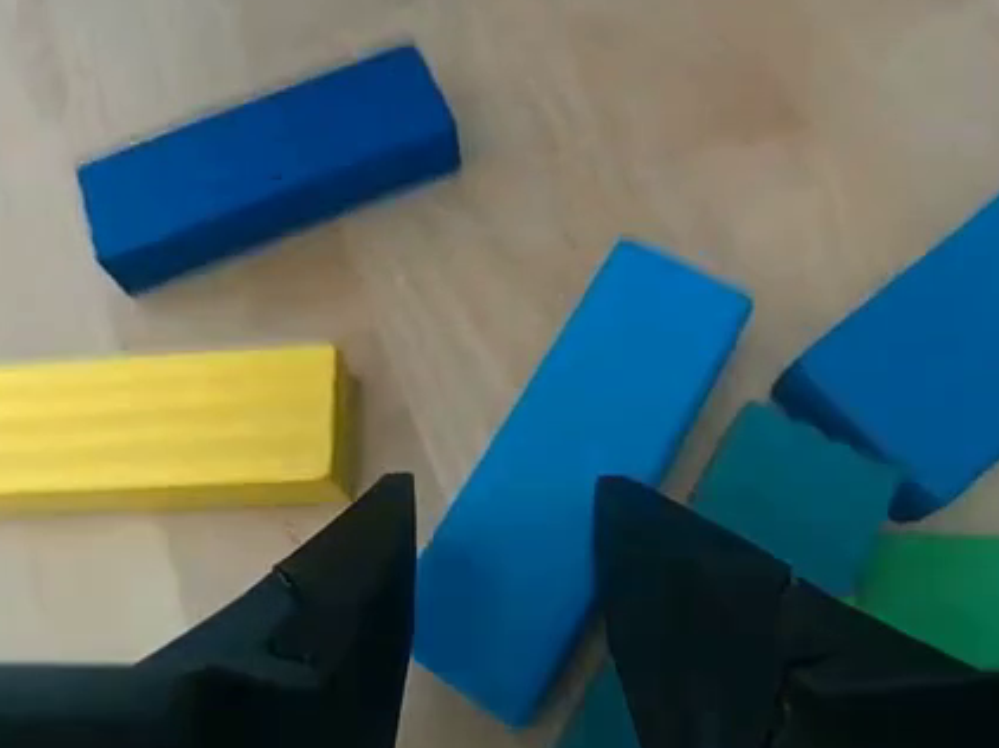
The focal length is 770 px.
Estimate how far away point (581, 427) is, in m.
0.12
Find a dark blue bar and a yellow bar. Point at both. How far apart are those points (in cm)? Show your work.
Dark blue bar: pixel (268, 166), depth ≈ 14.2 cm
Yellow bar: pixel (138, 427), depth ≈ 12.6 cm
Offset in the image plane ≈ 5.1 cm
Depth offset = 14.2 - 12.6 = 1.6 cm
Straight-line distance = √(offset in the image plane² + depth offset²) = √(5.1² + 1.6²) = 5.3 cm
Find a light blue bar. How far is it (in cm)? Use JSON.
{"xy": [491, 640], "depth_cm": 10.8}
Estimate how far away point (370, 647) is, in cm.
7.3
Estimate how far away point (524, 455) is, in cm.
11.8
